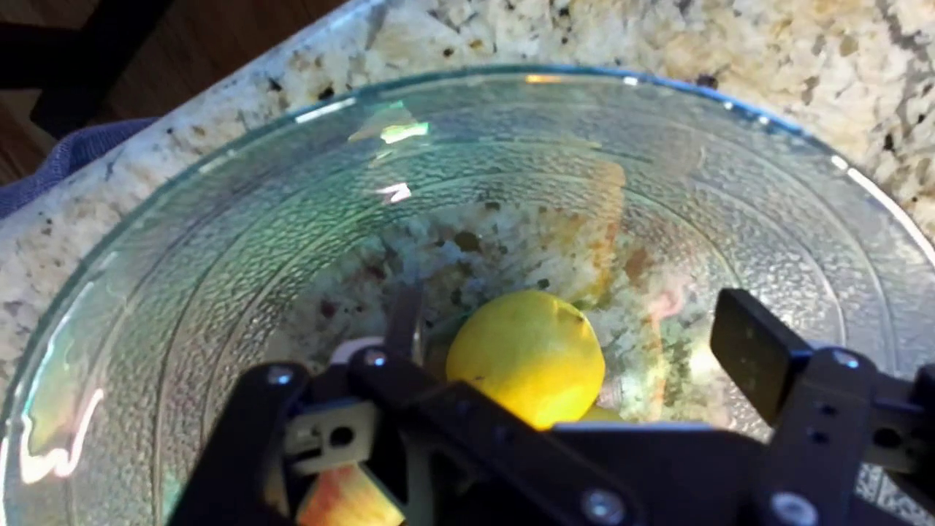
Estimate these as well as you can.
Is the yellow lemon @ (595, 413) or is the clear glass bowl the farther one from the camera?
yellow lemon
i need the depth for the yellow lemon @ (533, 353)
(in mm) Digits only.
192
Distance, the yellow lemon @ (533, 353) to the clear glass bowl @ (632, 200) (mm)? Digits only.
64
